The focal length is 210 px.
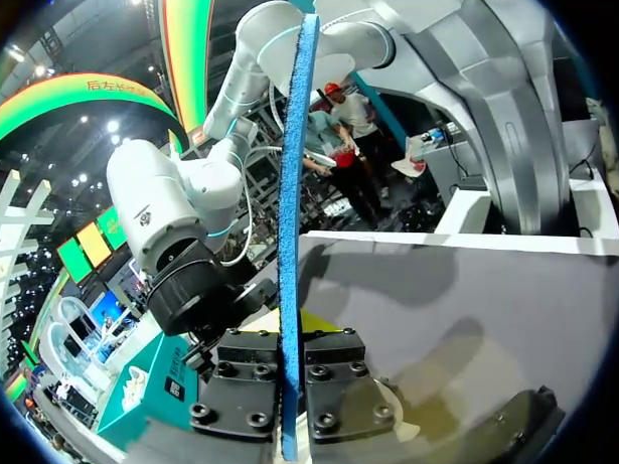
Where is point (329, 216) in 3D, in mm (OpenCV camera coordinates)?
(284, -213, 3000)

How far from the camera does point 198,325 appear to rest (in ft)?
0.46

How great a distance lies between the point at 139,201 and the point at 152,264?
0.07 metres

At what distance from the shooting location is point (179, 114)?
3.98 m

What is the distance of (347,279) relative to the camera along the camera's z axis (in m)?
0.47

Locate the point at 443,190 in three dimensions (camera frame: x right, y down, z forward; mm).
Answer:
(733, -224, 985)

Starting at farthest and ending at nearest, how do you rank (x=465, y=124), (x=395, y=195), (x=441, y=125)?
(x=395, y=195) > (x=441, y=125) > (x=465, y=124)

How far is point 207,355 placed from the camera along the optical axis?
0.17 metres

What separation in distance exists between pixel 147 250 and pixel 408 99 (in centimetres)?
124.4

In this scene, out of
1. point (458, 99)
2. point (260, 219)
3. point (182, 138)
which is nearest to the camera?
point (458, 99)

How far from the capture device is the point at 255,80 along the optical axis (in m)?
0.33

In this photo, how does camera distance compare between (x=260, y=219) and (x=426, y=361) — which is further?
(x=260, y=219)

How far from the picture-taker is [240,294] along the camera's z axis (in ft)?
0.60

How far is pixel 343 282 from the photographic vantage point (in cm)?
47.1

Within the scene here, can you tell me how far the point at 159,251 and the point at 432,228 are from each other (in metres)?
1.60

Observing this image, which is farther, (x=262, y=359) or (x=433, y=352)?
(x=433, y=352)

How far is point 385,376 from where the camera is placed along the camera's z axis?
0.22 meters

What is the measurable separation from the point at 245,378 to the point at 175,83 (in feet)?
17.31

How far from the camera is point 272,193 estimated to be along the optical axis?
7.700 ft

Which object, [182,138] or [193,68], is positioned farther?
[182,138]

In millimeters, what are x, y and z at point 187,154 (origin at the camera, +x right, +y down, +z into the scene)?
(-1274, -822, 1877)

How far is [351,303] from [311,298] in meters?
0.13

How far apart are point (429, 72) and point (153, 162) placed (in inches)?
20.91
